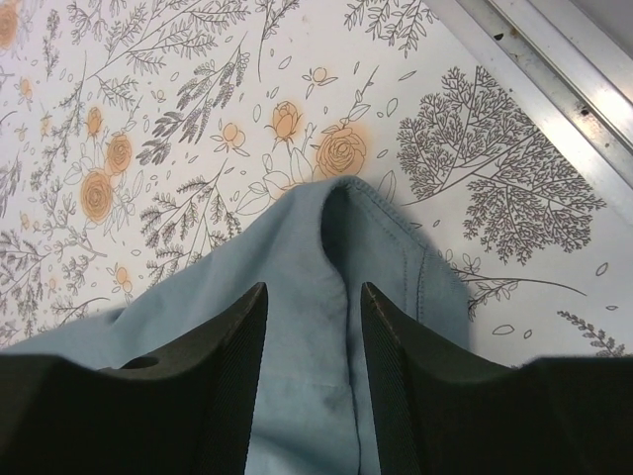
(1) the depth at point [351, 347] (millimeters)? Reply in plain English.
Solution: Point [351, 347] is at a depth of 191 millimeters.
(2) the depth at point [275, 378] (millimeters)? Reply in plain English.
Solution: Point [275, 378] is at a depth of 205 millimeters.
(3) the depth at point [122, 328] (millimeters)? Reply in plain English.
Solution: Point [122, 328] is at a depth of 254 millimeters.
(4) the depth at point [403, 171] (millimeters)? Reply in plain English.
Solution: Point [403, 171] is at a depth of 180 millimeters.
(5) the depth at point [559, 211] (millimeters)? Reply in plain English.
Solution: Point [559, 211] is at a depth of 151 millimeters.
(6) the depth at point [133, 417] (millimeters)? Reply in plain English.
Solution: Point [133, 417] is at a depth of 49 millimeters.
